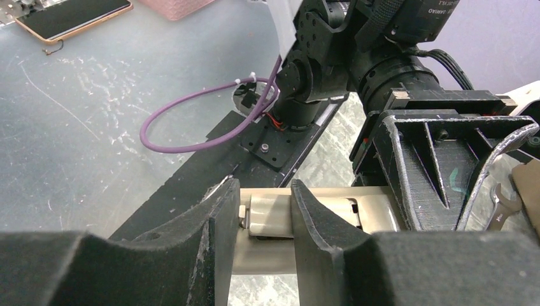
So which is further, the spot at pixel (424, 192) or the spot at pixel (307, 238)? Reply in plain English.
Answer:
Between the spot at pixel (424, 192) and the spot at pixel (307, 238), the greater distance from the camera belongs to the spot at pixel (424, 192).
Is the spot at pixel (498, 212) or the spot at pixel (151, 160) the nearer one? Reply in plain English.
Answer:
Weighing the spot at pixel (498, 212) against the spot at pixel (151, 160) for camera distance, the nearer is the spot at pixel (151, 160).
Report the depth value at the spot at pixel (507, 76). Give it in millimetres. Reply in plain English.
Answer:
The spot at pixel (507, 76) has a depth from the camera of 502 mm.
